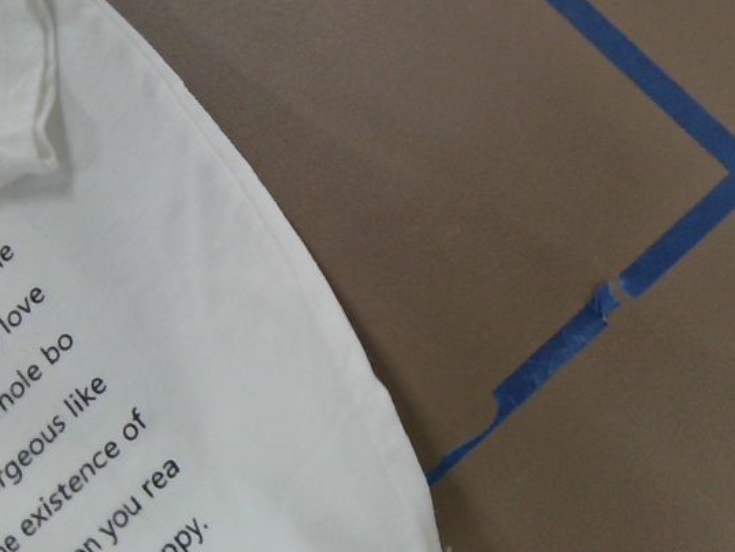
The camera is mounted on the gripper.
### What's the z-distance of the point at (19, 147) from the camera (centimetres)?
26.1cm.

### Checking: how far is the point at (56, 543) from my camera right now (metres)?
0.243m.

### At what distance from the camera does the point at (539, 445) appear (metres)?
0.224m.

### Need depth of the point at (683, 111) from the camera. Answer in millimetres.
224mm.

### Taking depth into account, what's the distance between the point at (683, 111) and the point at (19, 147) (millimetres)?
258mm.

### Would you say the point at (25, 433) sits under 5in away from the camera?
No.

